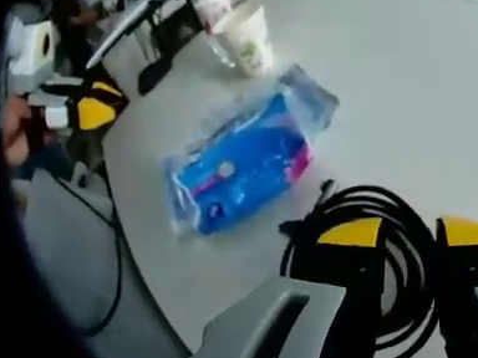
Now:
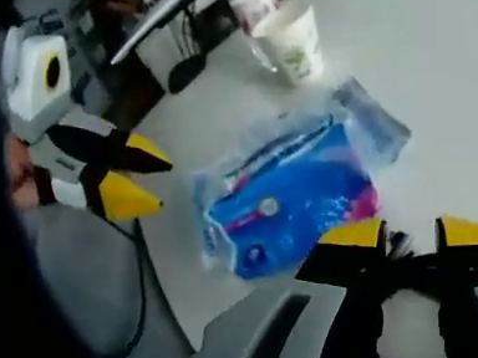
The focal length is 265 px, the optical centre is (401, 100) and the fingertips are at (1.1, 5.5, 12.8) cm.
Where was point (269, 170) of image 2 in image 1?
[226, 140]
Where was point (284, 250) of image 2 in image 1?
[238, 204]
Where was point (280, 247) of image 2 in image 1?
[235, 202]
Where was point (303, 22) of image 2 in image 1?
[254, 19]
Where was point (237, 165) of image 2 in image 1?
[200, 144]
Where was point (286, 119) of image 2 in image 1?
[241, 102]
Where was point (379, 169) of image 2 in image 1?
[314, 134]
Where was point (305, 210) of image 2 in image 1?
[254, 169]
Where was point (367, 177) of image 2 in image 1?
[303, 137]
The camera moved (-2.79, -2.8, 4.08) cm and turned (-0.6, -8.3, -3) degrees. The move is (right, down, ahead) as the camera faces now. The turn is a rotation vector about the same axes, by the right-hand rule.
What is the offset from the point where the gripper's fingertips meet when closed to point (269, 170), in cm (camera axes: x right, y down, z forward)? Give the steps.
Match in image 1: (226, 140)
Lens distortion: too large to triangulate
Depth by eye: about 17.2 cm
Right of the camera: about -9.7 cm
Down from the camera: about 5.1 cm
Offset = (right, down, depth) - fingertips = (-9.7, 5.1, 17.2) - (1.1, 5.5, 12.8) = (-10.8, -0.4, 4.4) cm
If I closed now, would that point be between the fingertips? no
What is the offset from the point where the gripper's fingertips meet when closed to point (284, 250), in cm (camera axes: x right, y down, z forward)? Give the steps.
Match in image 1: (238, 204)
Lens distortion: too large to triangulate
Depth by eye: about 14.6 cm
Right of the camera: about -8.0 cm
Down from the camera: about 10.2 cm
Offset = (right, down, depth) - fingertips = (-8.0, 10.2, 14.6) - (1.1, 5.5, 12.8) = (-9.1, 4.7, 1.8) cm
If I closed now, would that point be between the fingertips? no
